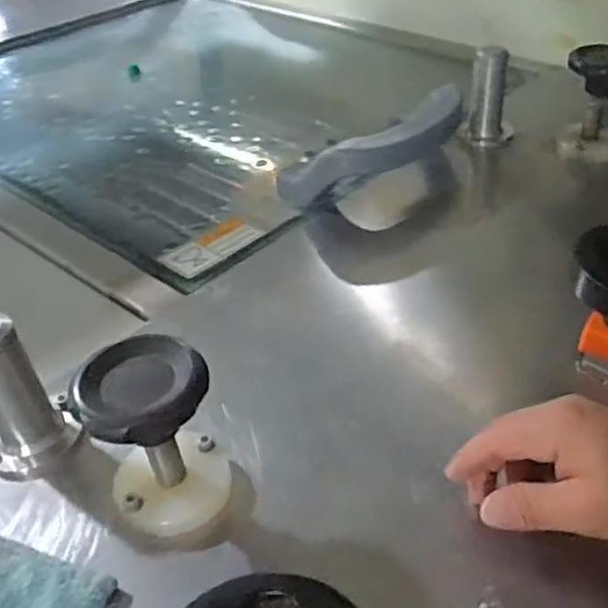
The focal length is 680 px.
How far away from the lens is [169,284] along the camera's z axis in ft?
2.08

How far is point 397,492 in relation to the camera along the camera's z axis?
1.408ft

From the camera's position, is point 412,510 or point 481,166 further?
point 481,166

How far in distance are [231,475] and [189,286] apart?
0.748 ft

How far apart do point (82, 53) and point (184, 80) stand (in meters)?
0.20

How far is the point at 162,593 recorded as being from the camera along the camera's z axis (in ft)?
1.30

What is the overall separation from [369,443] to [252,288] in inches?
8.86

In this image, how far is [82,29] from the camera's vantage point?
4.165 ft

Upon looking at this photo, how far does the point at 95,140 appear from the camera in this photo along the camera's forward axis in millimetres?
924

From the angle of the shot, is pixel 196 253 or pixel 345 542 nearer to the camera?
pixel 345 542

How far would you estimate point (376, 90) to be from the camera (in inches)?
40.70

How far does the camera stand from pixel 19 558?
40.9 cm

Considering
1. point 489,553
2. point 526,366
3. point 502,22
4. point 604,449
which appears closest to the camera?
point 604,449

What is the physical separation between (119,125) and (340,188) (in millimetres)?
376

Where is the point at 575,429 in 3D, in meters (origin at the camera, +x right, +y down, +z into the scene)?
(0.150, 0.070, 0.358)

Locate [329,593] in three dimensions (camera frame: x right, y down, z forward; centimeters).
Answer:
(1.2, 12.4, 28.3)

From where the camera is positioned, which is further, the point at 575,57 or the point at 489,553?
the point at 575,57

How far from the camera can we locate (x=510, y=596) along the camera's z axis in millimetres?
378

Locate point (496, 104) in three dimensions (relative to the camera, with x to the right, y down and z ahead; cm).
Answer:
(22.6, -23.1, 78.2)

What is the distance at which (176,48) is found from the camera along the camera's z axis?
3.796 feet

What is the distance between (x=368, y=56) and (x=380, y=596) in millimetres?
890

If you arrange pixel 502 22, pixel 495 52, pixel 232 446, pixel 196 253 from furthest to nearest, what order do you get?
pixel 502 22 > pixel 495 52 > pixel 196 253 > pixel 232 446

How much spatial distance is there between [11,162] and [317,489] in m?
0.64
